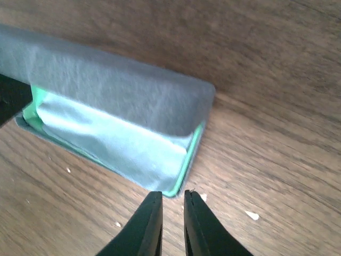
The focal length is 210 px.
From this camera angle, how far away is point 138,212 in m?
0.072

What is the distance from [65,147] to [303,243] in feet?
0.640

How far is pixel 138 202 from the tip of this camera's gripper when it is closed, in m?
0.092

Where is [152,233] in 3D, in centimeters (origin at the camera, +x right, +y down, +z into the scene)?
(-0.5, 3.0, 5.9)

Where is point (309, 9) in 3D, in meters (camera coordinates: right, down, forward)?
(0.081, -0.069, 0.120)

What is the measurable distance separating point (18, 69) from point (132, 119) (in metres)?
0.056

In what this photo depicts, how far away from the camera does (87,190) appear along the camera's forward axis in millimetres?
194

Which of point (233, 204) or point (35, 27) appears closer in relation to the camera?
point (233, 204)

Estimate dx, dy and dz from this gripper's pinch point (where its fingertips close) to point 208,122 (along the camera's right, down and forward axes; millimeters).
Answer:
(26, -38, 53)

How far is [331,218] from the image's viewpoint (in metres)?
0.134

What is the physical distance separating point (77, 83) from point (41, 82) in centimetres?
1.8

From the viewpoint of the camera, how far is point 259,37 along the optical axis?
0.427 ft

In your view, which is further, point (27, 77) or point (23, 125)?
point (23, 125)

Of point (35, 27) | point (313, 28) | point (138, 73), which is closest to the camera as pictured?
point (138, 73)

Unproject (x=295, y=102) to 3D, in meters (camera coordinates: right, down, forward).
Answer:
(0.079, -0.016, 0.129)

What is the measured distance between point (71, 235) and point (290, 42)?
0.251 meters

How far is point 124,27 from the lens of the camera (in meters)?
0.157

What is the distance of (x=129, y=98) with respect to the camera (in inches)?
2.86

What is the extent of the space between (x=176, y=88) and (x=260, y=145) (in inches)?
3.76

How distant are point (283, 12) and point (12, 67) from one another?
14.7 centimetres

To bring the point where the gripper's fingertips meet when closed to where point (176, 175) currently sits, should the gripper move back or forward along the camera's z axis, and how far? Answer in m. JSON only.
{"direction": "forward", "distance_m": 0.051}

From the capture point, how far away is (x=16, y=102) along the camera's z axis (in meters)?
0.117

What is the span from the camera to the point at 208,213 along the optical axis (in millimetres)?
71

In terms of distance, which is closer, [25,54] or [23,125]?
[25,54]

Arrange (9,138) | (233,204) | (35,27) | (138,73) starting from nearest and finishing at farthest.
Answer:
(138,73), (233,204), (35,27), (9,138)

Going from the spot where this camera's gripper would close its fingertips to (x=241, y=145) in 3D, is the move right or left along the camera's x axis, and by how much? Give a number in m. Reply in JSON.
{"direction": "right", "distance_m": 0.048}

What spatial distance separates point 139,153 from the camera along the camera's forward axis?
155 mm
